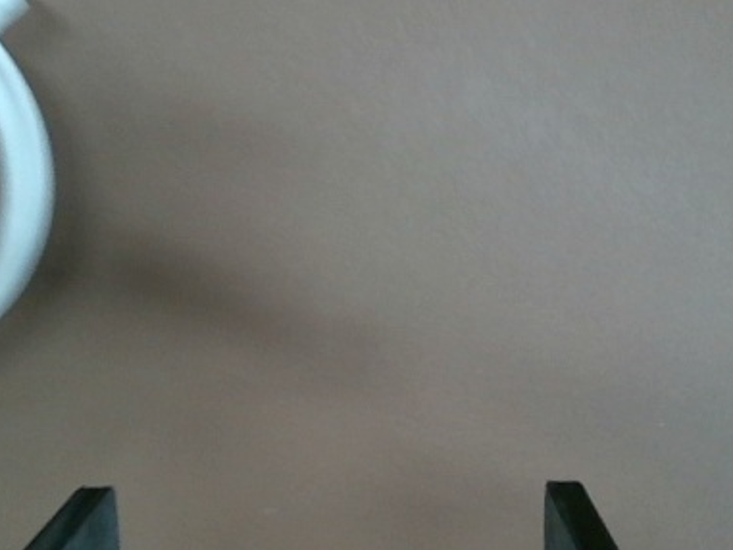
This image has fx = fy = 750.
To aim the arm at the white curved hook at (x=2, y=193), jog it 13 centimetres to the left and 6 centimetres up.
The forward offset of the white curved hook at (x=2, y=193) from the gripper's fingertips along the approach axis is 12 centimetres.
